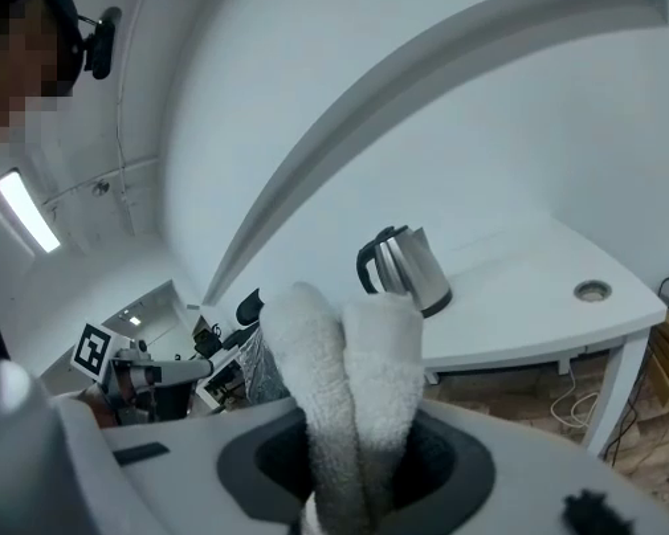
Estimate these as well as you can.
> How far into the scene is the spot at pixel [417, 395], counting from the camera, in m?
From the viewpoint of this photo, the spot at pixel [417, 395] is 0.06 metres away.
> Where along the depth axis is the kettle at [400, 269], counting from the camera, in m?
The distance from the camera to the kettle at [400, 269] is 0.42 metres.
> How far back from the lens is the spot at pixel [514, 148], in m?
The range from the camera to the spot at pixel [514, 148] is 0.45 metres.
